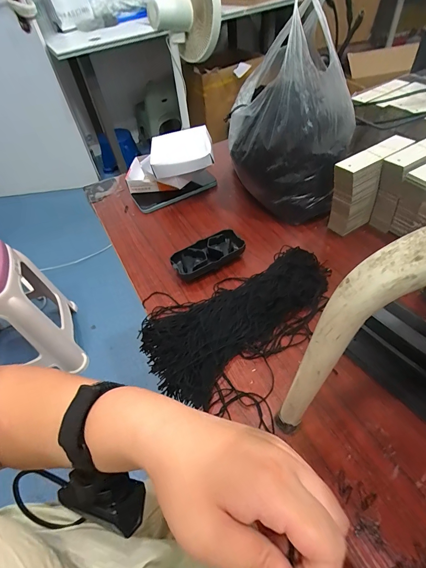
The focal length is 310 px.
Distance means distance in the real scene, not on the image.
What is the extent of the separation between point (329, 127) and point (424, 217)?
17.8 centimetres

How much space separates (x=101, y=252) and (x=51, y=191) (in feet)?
2.824

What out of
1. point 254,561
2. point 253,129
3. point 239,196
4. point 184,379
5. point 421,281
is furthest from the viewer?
point 239,196

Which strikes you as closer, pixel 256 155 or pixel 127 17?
pixel 256 155

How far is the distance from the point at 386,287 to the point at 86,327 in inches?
54.55

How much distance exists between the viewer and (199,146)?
0.514 meters

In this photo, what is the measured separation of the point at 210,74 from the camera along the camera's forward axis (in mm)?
1821

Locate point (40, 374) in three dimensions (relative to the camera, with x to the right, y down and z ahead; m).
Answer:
(-0.160, 0.084, 0.285)

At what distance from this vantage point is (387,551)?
0.246m

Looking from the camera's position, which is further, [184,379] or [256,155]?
[256,155]

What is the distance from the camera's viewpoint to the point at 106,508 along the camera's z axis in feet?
0.747

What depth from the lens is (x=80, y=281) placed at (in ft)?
5.433

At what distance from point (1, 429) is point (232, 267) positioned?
1.077ft

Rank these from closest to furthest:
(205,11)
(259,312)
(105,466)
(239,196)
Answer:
(105,466)
(259,312)
(239,196)
(205,11)

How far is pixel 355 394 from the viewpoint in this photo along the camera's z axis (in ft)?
1.065

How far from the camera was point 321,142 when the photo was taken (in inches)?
17.13

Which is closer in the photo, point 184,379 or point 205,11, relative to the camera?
point 184,379

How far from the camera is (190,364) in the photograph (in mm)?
344

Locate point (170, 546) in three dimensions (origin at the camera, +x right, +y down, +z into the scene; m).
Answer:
(-0.042, 0.256, 0.299)

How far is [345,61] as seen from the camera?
2123 millimetres

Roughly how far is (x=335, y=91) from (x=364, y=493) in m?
0.463

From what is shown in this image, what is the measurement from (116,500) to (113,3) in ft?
7.861

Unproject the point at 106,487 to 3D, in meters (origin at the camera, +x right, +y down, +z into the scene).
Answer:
(-0.081, 0.155, 0.234)
